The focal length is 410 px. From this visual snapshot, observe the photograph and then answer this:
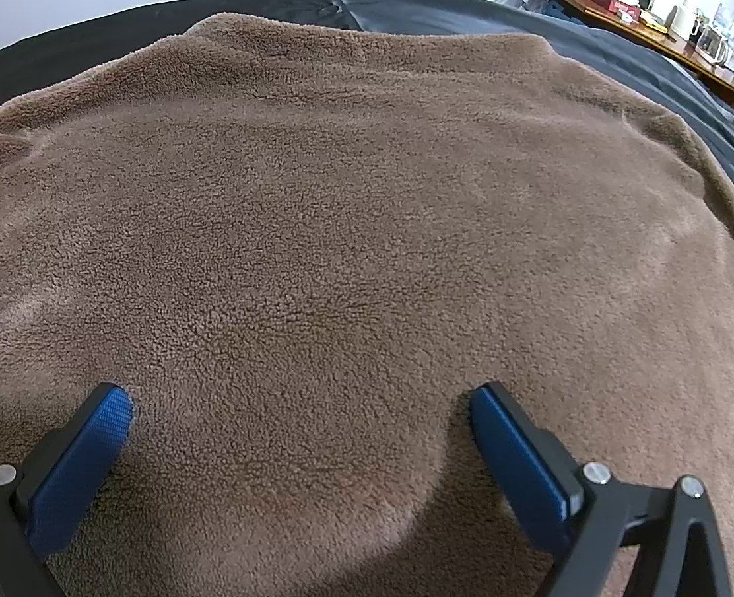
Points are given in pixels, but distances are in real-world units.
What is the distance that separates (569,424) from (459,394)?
0.133 feet

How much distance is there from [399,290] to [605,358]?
3.15 inches

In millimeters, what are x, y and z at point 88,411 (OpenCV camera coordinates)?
(-66, 29, 79)

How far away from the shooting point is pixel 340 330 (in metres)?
0.119

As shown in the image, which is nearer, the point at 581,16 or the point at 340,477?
the point at 340,477

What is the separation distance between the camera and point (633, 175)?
0.583 feet

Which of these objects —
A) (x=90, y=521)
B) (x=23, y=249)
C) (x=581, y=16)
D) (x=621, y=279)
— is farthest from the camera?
(x=581, y=16)

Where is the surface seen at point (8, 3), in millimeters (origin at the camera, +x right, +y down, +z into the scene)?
(-1193, -1027, 673)

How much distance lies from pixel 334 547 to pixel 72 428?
7.1 centimetres

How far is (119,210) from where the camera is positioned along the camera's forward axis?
0.127 metres

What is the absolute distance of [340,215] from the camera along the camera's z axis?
138 millimetres

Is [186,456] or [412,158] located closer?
[186,456]

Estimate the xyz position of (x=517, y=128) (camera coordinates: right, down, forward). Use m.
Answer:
(0.076, -0.080, 0.176)

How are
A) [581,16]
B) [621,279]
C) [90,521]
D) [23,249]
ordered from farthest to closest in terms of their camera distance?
[581,16]
[621,279]
[23,249]
[90,521]

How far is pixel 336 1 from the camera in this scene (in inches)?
10.94

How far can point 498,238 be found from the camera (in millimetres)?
142

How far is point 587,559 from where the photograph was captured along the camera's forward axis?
51 mm

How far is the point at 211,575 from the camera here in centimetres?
8.1

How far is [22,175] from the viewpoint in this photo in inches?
5.01

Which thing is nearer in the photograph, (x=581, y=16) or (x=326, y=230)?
(x=326, y=230)

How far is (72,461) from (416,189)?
140 millimetres

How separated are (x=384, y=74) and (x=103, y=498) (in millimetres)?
210

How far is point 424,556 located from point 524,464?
0.037 meters
